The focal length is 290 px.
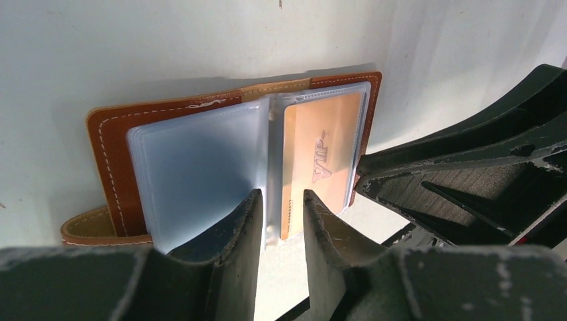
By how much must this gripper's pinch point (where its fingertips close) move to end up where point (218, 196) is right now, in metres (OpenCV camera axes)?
(-0.029, -0.002, -0.019)

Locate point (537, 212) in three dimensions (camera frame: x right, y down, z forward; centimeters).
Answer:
(12.4, 2.5, 13.9)

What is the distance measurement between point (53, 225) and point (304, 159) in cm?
11.3

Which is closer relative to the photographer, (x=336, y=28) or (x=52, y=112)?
(x=52, y=112)

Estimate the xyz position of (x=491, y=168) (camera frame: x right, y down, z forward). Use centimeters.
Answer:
(10.7, 0.3, 14.7)

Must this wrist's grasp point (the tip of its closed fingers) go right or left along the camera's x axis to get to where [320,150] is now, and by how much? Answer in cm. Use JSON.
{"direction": "right", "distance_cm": 2.2}

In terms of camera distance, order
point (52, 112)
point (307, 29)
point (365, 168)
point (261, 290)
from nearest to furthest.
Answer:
1. point (52, 112)
2. point (307, 29)
3. point (365, 168)
4. point (261, 290)

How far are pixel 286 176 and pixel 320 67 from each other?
0.061m

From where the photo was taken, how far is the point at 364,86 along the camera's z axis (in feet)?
0.553

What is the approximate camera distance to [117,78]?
98mm

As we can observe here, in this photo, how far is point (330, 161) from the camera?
0.175 metres

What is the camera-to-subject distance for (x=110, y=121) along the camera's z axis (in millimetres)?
97

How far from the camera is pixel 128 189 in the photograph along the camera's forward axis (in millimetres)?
109

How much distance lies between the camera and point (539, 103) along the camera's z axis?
158 mm

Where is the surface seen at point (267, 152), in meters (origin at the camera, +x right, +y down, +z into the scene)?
(-0.009, -0.005, 0.145)

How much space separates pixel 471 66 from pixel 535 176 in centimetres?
17.3

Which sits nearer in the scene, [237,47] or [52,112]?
[52,112]

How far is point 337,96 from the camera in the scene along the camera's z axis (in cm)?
15.6

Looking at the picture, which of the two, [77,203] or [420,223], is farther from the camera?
[420,223]

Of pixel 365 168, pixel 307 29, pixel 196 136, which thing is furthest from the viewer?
pixel 365 168

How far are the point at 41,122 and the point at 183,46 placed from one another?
5.2 cm

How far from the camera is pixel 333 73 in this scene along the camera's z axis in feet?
0.532

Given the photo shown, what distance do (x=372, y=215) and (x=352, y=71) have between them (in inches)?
5.95

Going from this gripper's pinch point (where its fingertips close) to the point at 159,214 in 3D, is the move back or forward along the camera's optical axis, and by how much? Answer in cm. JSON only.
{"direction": "back", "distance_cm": 3.7}

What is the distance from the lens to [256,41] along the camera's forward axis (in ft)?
0.408

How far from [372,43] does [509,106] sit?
0.086 meters

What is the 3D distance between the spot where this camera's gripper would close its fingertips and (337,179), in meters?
0.053
